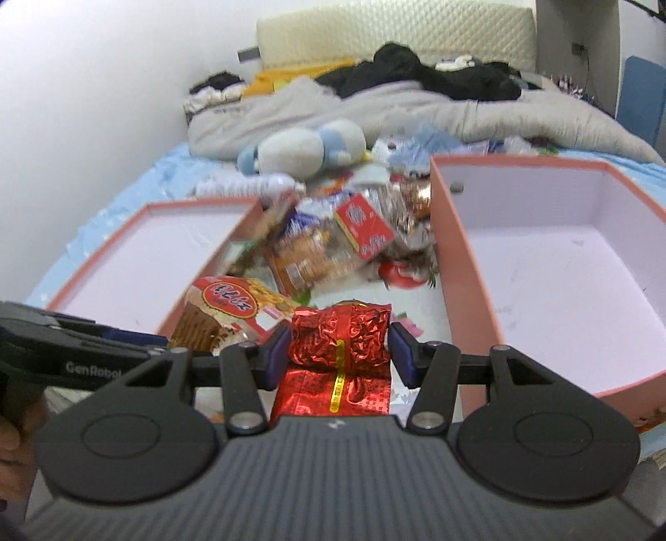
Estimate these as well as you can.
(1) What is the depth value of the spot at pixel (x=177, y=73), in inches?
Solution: 59.9 inches or so.
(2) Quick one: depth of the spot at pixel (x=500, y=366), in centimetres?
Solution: 7.5 centimetres or so.
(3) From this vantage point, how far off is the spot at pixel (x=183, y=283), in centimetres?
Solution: I'd estimate 41.2 centimetres.
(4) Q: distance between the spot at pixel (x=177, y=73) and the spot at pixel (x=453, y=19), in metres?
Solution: Roughly 1.740 metres in a straight line.
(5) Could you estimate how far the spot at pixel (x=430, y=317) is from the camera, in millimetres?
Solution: It's about 315 millimetres away.
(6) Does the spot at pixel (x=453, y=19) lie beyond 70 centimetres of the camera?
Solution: Yes.
